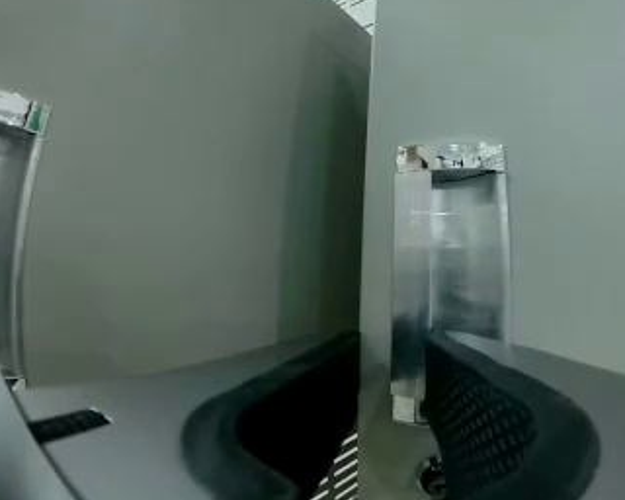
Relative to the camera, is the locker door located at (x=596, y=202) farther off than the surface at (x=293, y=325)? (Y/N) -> N.
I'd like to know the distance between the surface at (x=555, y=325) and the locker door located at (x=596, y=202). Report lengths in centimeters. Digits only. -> 5.7
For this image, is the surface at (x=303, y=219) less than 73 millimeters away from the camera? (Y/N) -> N.
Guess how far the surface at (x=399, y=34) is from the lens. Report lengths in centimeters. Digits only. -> 11.2
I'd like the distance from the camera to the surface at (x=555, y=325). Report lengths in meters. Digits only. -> 0.098
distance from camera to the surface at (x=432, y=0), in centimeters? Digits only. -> 10.5
